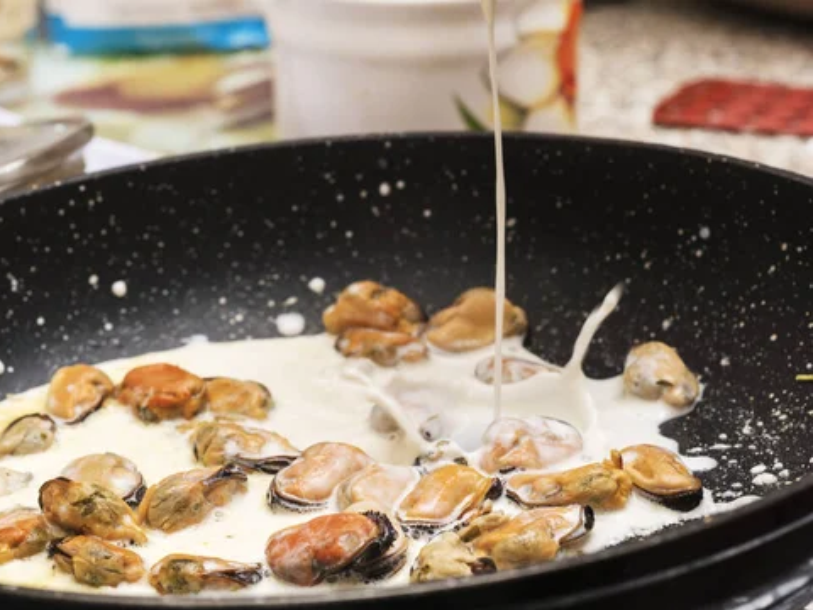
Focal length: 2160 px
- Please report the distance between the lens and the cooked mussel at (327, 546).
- 580 millimetres
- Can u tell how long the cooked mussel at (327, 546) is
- 35 millimetres
